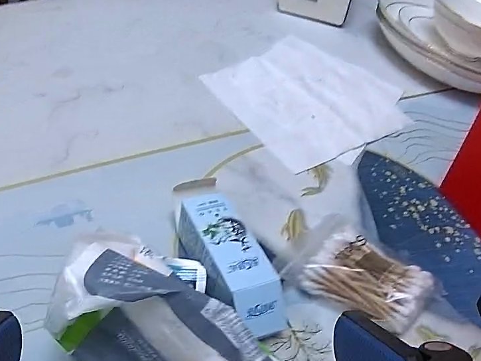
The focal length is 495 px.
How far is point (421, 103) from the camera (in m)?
0.440
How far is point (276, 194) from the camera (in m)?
0.335
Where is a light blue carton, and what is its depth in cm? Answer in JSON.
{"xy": [231, 267], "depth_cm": 25.3}
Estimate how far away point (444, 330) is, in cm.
26.2
